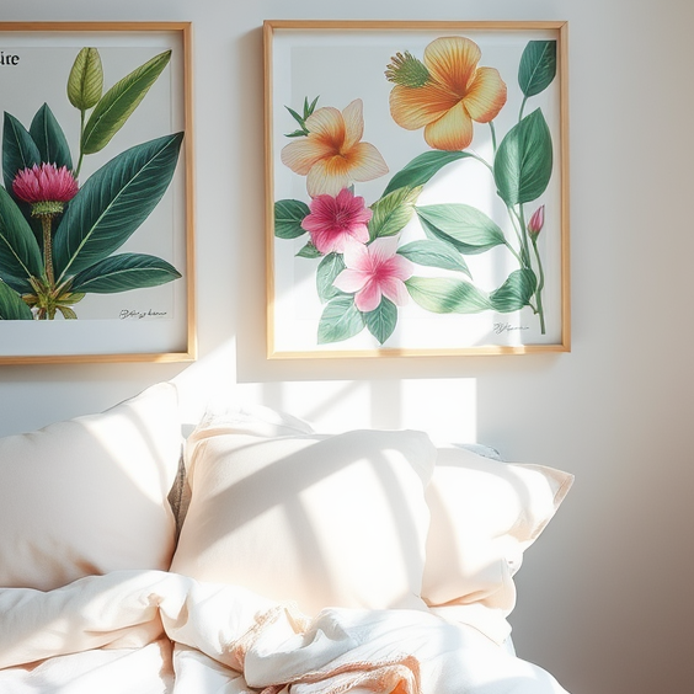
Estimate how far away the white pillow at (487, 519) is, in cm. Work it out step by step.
Opposite edges: (469, 449), (432, 606)
Real span ≈ 30.3 cm
Span in the image = sqrt((469 - 432)^2 + (606 - 449)^2) = 161 px
Focal length ≈ 1240 px
Depth = focal length * real span / span in the image = 1240 * 30.3 / 161 = 233.4 cm
